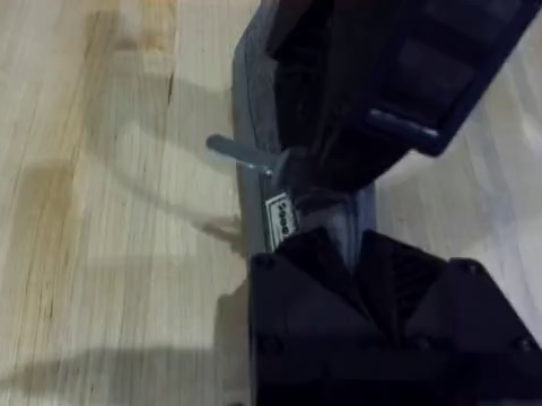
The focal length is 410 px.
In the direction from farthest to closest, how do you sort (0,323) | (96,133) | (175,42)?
(175,42), (96,133), (0,323)

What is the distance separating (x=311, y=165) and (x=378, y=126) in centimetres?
5.4

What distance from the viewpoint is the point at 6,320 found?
222mm

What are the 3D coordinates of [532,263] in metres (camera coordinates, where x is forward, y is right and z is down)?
(0.292, 0.176, 0.041)

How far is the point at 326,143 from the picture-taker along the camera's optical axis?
0.507ft

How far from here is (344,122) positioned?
112mm

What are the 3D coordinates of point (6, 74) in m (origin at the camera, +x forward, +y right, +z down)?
(0.286, -0.192, -0.093)

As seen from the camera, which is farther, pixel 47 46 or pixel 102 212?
pixel 47 46

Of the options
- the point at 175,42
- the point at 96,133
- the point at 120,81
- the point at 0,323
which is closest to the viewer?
the point at 0,323

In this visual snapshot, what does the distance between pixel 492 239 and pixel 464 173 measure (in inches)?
2.05

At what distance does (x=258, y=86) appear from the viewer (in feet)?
0.815

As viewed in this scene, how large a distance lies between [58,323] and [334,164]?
181 millimetres

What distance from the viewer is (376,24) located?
10.3cm

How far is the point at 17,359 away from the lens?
0.216 m

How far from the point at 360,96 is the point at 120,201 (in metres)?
0.198

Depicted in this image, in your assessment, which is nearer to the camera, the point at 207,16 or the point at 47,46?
the point at 47,46

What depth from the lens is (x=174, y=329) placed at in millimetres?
236

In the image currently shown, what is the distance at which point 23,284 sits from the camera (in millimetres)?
232

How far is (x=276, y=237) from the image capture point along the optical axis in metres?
0.227

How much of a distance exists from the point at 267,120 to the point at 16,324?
184 mm

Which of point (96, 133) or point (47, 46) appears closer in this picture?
point (96, 133)

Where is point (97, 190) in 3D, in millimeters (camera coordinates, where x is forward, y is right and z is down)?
(263, -114, -9)
